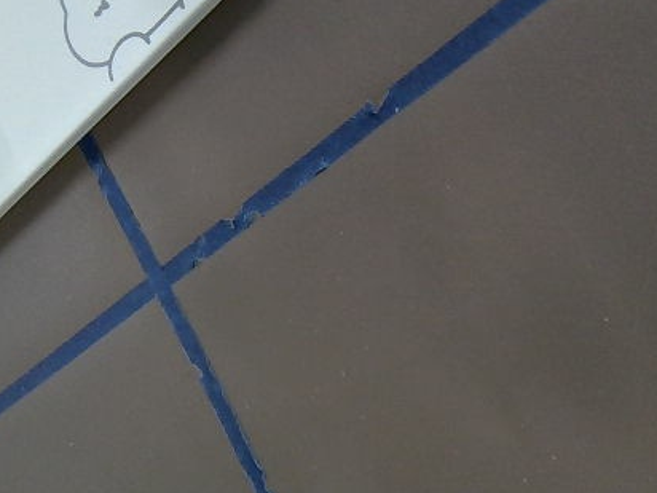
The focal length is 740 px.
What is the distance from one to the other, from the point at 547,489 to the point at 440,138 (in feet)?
0.428

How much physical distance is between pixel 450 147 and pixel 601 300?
0.245ft

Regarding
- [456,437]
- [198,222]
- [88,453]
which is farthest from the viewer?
[88,453]

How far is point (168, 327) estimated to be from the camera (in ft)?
1.107

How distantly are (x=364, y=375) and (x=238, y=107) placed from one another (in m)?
0.122

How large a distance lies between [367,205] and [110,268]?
5.48 inches

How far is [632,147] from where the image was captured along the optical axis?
23.6cm

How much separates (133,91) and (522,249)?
0.620ft

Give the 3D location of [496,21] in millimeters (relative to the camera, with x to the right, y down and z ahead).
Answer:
(58, -77, 254)

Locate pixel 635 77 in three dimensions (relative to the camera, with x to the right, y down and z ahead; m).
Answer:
(0.098, -0.054, 0.234)

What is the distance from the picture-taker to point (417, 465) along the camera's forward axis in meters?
0.281

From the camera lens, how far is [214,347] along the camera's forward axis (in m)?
0.325

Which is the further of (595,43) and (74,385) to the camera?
(74,385)

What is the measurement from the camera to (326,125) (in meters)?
0.289

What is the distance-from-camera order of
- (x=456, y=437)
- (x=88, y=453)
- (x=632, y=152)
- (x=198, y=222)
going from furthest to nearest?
(x=88, y=453)
(x=198, y=222)
(x=456, y=437)
(x=632, y=152)

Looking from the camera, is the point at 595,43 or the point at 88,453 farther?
the point at 88,453

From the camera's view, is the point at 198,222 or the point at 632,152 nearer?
the point at 632,152

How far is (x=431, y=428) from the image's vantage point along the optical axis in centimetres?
27.7

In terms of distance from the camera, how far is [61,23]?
1.156 feet

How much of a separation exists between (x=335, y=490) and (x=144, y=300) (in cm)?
12.4

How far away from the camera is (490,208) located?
0.260m

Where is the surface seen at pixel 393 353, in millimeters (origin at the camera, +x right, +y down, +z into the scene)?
(25, 41, 283)

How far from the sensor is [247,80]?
1.002 ft
